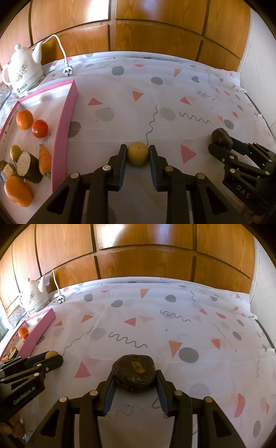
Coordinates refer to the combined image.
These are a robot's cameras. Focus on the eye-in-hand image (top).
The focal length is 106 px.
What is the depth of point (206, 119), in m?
0.175
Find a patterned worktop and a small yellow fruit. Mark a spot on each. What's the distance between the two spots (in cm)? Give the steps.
Patterned worktop: at (155, 96), depth ≈ 20.3 cm
Small yellow fruit: at (138, 153), depth ≈ 10.5 cm
Gap in the image plane ≈ 8.8 cm
Depth gap = 20.3 − 10.5 = 9.8 cm
Distance = √(gap in the image plane² + depth gap²) = √(8.8² + 9.8²) = 13.2 cm
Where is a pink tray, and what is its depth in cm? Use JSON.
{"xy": [64, 124], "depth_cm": 11.4}
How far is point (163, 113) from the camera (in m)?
0.173
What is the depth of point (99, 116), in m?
0.153
